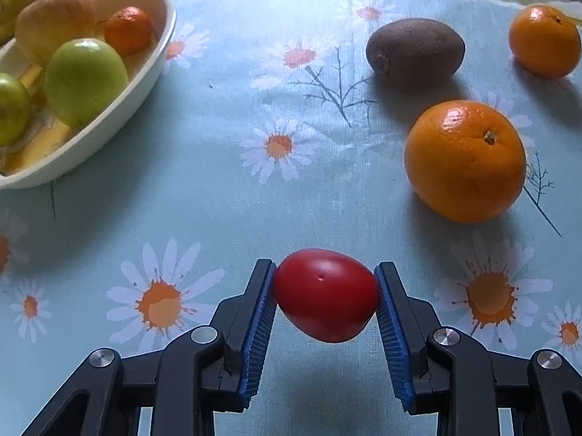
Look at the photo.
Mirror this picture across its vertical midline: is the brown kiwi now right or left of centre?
left
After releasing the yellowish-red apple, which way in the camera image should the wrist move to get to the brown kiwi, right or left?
right
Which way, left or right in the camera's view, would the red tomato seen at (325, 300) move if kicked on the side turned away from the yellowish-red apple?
left
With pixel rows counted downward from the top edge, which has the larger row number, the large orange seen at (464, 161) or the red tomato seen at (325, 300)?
the red tomato
